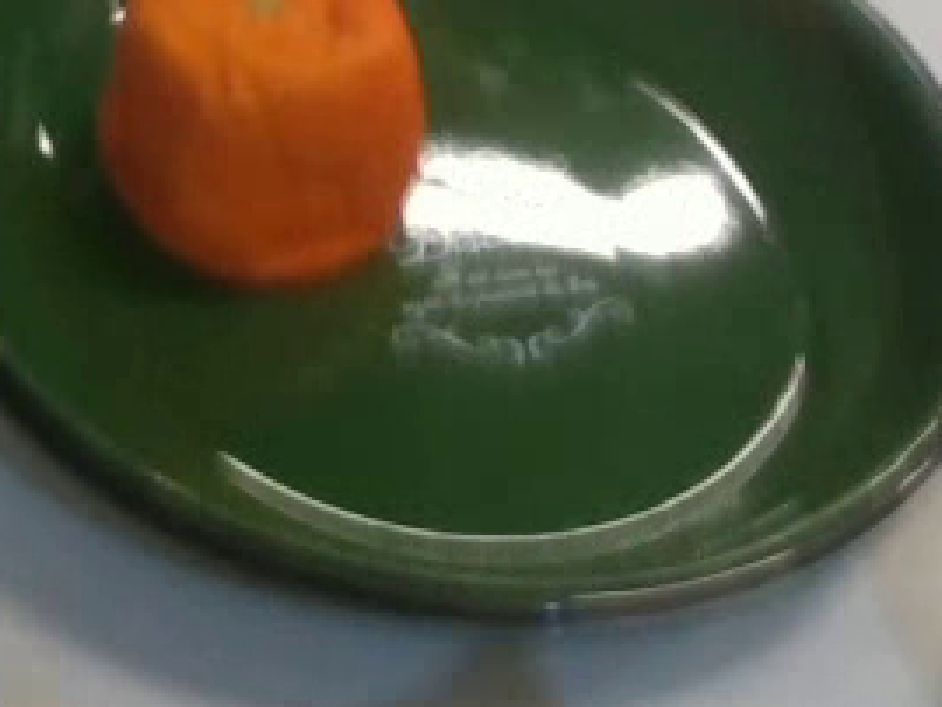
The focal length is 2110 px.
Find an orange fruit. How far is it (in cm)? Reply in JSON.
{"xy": [264, 96], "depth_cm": 40.4}
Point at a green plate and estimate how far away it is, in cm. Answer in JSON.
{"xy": [677, 316], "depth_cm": 45.3}
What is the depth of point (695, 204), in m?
0.475
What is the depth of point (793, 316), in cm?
46.0
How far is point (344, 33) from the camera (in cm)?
41.6
